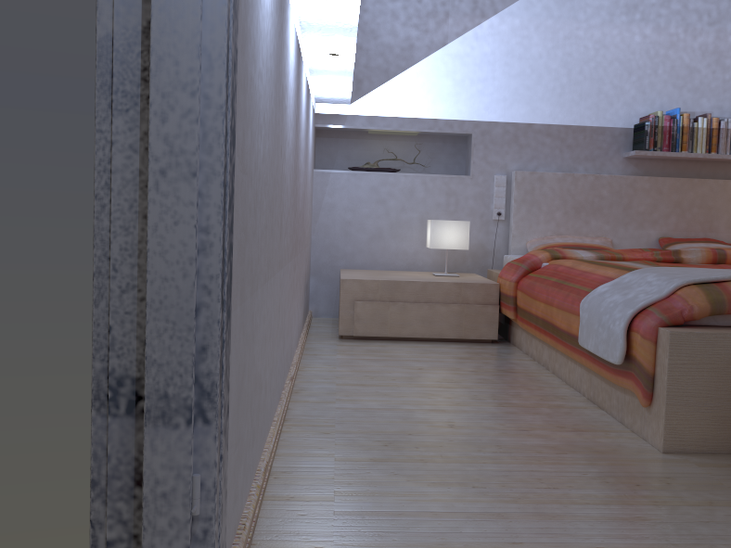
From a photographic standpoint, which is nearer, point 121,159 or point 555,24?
point 121,159

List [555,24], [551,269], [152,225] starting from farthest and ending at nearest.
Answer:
1. [555,24]
2. [551,269]
3. [152,225]

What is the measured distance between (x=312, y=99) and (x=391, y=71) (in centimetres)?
81

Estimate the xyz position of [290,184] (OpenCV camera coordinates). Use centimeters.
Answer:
(-26, -32, 291)

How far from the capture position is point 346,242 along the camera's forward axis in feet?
17.4

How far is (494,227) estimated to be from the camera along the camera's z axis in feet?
17.5

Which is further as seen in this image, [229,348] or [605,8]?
[605,8]

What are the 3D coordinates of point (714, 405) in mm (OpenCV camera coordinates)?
(1016, 383, 2351)

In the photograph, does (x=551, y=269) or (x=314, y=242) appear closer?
(x=551, y=269)

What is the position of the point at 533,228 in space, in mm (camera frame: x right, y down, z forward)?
(1082, -292, 5245)

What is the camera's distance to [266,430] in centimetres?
220

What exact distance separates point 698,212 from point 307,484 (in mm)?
4106

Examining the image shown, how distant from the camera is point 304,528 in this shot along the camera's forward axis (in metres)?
1.71

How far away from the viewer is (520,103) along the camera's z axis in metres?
5.29

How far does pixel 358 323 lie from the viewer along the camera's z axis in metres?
4.39

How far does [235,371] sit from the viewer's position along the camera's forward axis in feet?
4.79

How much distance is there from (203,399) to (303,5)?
77.2 inches

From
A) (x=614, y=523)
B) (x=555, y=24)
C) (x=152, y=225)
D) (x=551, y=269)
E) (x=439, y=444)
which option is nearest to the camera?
(x=152, y=225)

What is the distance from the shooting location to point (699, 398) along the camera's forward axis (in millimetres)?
2348

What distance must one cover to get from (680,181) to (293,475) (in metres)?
4.04

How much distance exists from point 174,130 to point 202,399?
39cm

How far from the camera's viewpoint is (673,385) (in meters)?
2.34

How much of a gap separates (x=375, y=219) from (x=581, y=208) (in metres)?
1.33
